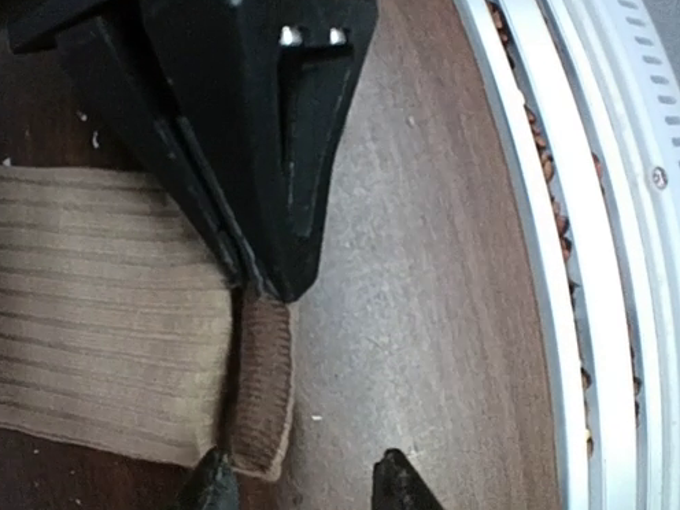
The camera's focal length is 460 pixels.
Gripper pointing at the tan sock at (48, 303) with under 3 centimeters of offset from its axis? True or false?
False.
